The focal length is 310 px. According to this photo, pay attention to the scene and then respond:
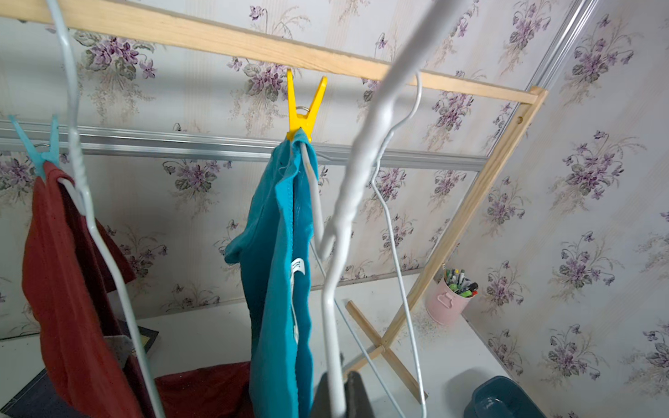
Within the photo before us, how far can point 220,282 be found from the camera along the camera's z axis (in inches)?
28.49

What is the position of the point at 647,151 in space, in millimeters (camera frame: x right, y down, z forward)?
(638, -109, 609)

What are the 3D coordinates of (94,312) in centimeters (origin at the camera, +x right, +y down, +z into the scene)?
(-15.6, 6.4, 20.3)

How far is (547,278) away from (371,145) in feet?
2.981

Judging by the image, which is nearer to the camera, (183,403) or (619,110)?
(183,403)

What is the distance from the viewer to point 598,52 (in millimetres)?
673

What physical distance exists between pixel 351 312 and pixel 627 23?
2.818 ft

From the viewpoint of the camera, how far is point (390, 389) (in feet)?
2.196

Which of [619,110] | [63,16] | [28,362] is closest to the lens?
[63,16]

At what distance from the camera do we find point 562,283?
747 mm

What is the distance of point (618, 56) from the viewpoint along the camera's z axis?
64.5cm

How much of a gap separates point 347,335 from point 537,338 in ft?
1.685

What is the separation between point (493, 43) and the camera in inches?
26.45

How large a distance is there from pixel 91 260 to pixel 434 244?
3.146ft

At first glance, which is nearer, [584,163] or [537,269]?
[584,163]

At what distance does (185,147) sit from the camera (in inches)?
19.52

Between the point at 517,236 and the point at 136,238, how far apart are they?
3.012ft

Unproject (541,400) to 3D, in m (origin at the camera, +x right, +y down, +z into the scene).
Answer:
(0.548, 0.476, 0.790)

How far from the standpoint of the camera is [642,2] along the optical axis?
0.611 m

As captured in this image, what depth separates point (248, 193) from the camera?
63.5 centimetres

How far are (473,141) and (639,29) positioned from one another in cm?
36.6

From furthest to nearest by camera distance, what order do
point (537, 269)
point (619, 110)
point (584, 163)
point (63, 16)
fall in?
1. point (537, 269)
2. point (584, 163)
3. point (619, 110)
4. point (63, 16)

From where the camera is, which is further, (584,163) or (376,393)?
(584,163)
